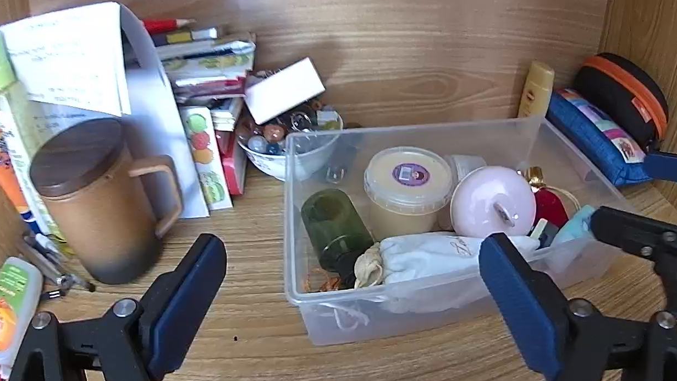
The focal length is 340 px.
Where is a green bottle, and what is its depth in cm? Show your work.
Position in the image: (335, 224)
Opposite edges: (314, 250), (364, 224)
Span in pixels = √((364 − 314)² + (250 − 224)²) = 56 px
Physical span ≈ 4.0 cm
Distance from the camera = focal length × physical span ÷ span in pixels = 340 × 4.0 ÷ 56 = 24.3 cm
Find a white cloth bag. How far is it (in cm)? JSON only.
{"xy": [431, 257], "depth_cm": 17.9}
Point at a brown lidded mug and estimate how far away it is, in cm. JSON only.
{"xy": [101, 196], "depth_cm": 18.2}
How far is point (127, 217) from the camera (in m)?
0.208
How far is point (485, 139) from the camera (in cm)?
31.6
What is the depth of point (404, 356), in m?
0.193
